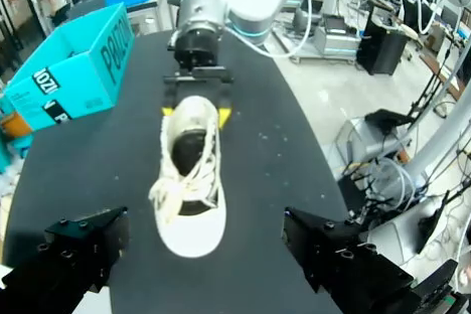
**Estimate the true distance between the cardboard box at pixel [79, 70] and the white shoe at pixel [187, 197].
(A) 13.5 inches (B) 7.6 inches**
(A) 13.5 inches

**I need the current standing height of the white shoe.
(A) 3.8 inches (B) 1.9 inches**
(A) 3.8 inches

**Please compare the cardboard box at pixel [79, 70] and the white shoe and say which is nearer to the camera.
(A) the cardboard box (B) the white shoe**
(B) the white shoe

